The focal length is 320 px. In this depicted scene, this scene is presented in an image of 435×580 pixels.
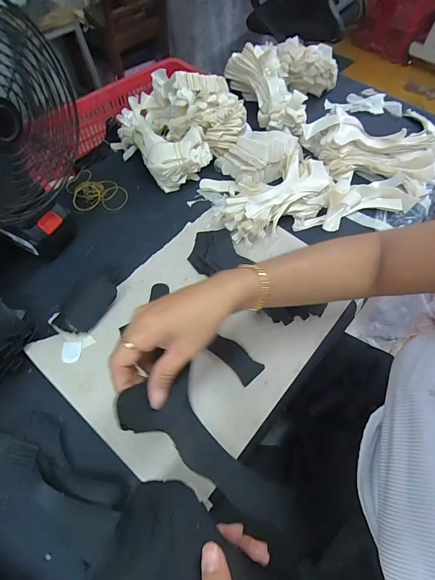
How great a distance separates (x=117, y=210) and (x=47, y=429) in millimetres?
343

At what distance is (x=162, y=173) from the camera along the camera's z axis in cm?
52.9

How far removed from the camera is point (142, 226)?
1.735ft

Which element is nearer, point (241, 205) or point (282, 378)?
point (282, 378)

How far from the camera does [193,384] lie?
395 mm

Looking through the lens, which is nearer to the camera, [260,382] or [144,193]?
[260,382]

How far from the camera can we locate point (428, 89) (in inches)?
82.24

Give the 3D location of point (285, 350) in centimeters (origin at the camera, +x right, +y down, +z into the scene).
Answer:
(8.8, 7.9, 41.9)

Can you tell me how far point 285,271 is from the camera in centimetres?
32.6

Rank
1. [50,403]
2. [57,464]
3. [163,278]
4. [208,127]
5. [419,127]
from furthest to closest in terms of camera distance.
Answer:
1. [419,127]
2. [208,127]
3. [163,278]
4. [50,403]
5. [57,464]

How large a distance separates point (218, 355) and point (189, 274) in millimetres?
131

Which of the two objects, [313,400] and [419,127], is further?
[419,127]

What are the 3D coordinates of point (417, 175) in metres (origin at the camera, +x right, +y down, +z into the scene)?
(0.348, -0.200, 0.559)

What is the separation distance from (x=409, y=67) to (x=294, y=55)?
208.6cm

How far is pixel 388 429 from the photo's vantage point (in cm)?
25.7

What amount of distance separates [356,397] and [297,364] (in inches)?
4.80

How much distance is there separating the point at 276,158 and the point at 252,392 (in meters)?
0.39

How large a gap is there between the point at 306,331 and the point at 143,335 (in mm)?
253

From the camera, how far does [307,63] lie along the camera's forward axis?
0.65 m

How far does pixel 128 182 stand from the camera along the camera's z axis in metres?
0.56

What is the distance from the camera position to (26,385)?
387 mm

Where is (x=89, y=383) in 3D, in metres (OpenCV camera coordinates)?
(-0.156, 0.114, 0.392)

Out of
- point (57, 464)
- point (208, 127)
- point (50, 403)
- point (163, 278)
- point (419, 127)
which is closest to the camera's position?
point (57, 464)
